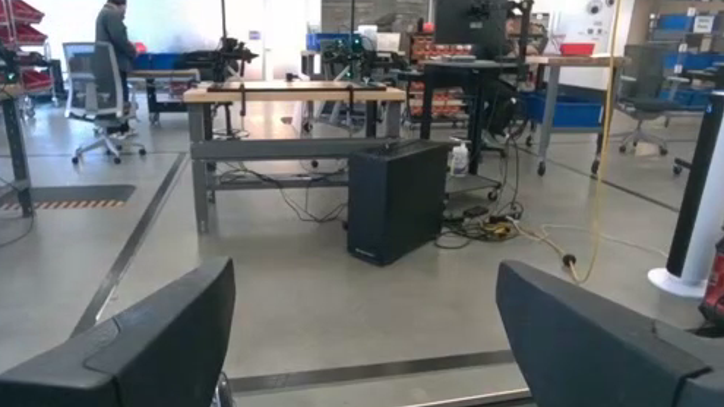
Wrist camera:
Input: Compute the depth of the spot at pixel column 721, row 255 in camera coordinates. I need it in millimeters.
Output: 1915
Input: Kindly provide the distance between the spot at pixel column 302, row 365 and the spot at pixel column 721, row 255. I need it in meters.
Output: 1.647
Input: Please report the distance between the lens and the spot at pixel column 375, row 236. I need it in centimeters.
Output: 223.0
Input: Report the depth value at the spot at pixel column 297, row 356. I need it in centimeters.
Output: 158.7
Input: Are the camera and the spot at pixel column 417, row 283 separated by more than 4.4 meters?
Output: nope
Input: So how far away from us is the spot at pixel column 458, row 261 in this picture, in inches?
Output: 90.2
